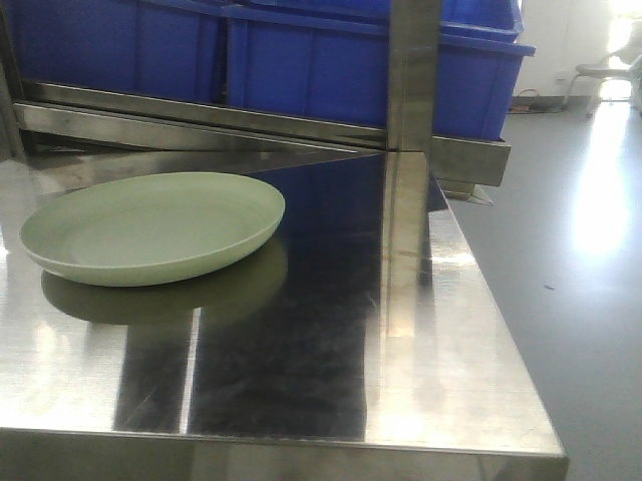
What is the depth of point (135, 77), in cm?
85.0
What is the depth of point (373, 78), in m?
0.775
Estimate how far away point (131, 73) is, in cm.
84.2
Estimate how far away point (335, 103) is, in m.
0.797
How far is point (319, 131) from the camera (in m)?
0.782
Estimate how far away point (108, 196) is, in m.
0.515
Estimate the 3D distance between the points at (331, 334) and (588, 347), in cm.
148.1
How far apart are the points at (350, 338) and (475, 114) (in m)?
0.593
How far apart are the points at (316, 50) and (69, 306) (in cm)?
55.1
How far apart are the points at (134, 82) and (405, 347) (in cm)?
75.0
